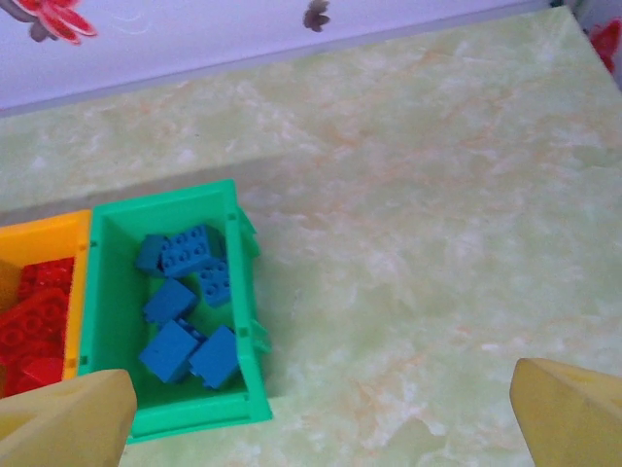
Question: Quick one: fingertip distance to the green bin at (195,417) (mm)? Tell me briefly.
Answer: Estimated at 224 mm.

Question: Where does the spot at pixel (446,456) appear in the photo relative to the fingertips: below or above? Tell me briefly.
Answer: In the photo, the spot at pixel (446,456) is below the fingertips.

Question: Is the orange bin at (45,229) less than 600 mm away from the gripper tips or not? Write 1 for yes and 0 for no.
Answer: 1

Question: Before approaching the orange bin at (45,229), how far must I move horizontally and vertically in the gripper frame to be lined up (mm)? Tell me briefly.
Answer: Shift 223 mm to the left and 53 mm down.

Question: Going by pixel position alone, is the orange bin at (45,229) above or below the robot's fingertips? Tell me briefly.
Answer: In the image, the orange bin at (45,229) is above the robot's fingertips.

